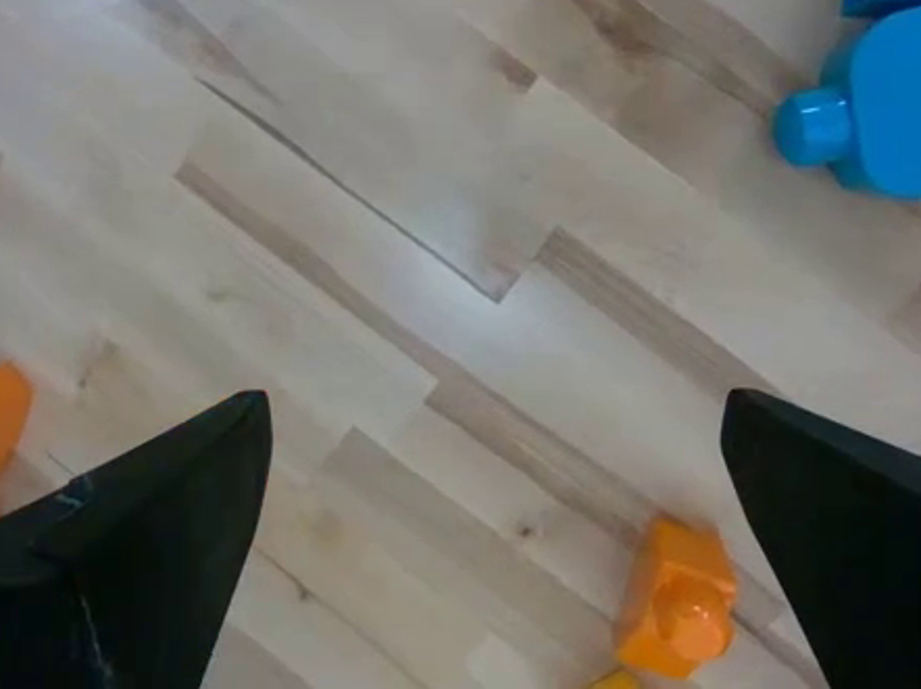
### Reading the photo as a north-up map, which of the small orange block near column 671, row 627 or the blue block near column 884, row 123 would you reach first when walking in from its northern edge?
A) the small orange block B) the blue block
B) the blue block

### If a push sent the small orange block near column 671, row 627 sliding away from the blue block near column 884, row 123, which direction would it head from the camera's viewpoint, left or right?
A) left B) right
A) left

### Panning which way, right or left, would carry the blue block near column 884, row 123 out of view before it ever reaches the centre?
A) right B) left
B) left

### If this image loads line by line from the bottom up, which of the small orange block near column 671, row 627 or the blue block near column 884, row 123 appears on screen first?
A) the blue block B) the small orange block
B) the small orange block

